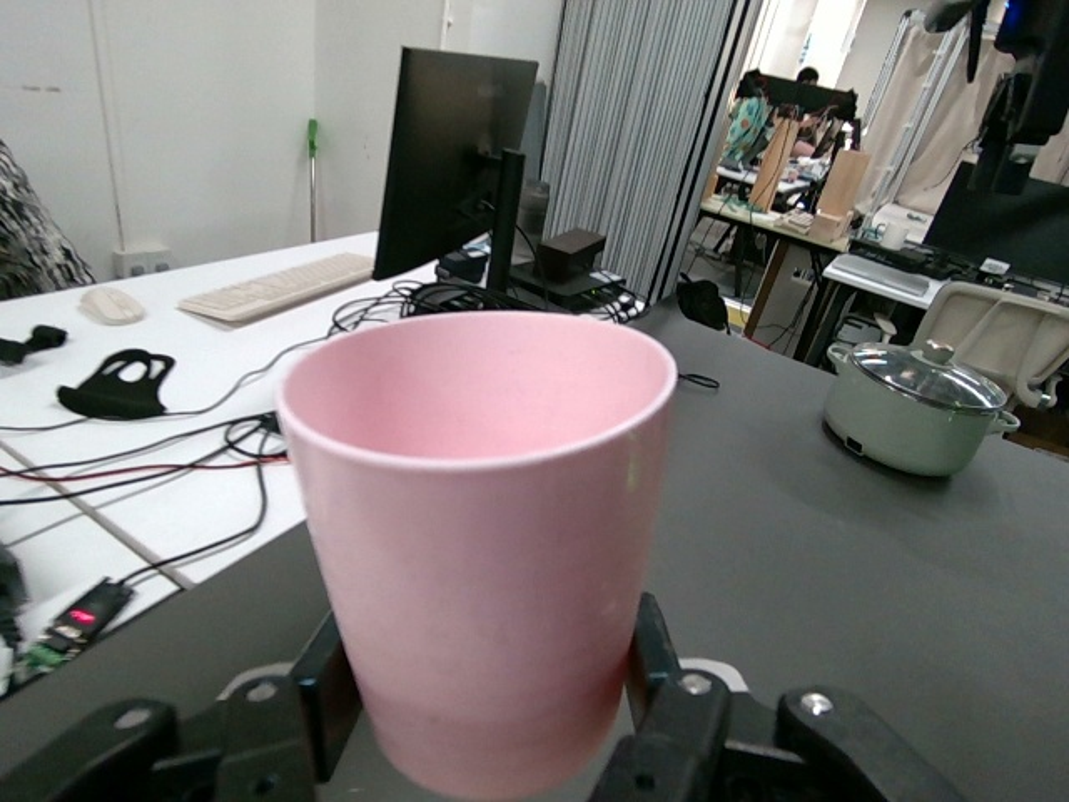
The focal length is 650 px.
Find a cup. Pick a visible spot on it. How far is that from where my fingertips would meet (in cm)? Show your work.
Where the fingertips would meet: at (499, 652), depth ≈ 16.4 cm
Cup: at (486, 503), depth ≈ 8.6 cm
Forward = object depth − fingertip depth = 8.6 − 16.4 = -7.8 cm
Right of the fingertips ≈ 0.3 cm
Down from the fingertips ≈ -5.0 cm
Total distance = √(forward² + right² + down²) = √((-7.8)² + 0.3² + (-5.0)²) = 9.3 cm
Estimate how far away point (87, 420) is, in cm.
77.8
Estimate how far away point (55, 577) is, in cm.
57.8
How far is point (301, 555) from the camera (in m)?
0.65
